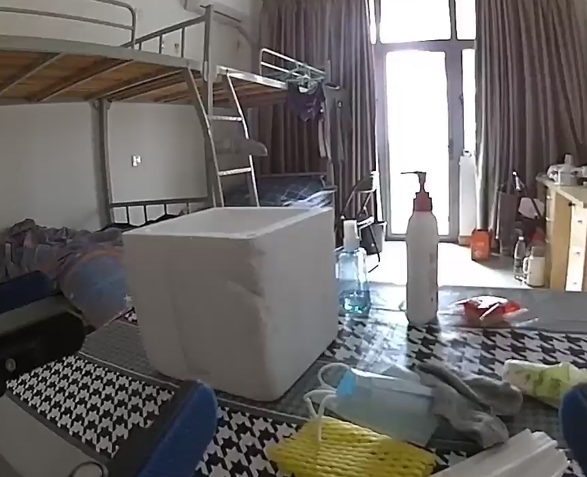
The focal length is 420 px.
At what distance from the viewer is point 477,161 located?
3.598 m

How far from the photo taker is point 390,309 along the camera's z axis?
23.20 inches

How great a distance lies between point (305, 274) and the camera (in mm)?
423

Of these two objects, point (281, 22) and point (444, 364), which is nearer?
point (444, 364)

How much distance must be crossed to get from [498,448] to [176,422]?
0.272 meters

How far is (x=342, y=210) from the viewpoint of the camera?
411.7 centimetres

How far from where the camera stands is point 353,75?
12.881 feet

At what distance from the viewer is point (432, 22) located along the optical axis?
3.682m

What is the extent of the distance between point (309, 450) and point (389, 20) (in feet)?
14.523

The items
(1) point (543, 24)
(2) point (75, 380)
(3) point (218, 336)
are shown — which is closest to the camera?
(3) point (218, 336)

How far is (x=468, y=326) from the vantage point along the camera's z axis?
0.498 meters

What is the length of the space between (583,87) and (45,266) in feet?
13.878

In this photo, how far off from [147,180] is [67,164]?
2.630 feet

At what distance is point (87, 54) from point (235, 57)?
2868 millimetres

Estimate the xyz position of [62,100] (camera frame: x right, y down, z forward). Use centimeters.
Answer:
(-155.0, -89.2, 232.7)

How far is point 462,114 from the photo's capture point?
3726 mm

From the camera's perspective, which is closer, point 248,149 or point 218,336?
point 218,336

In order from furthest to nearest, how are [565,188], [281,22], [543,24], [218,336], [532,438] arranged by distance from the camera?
[281,22] > [543,24] > [565,188] > [218,336] > [532,438]

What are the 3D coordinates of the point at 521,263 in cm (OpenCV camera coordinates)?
(171.6, 17.7, 283.2)

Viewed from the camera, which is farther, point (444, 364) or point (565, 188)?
point (565, 188)

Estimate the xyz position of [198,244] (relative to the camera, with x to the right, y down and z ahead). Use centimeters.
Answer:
(-8.7, 0.5, 37.6)

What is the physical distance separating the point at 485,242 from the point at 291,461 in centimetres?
342.5

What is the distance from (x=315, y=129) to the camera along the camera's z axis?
4.149m
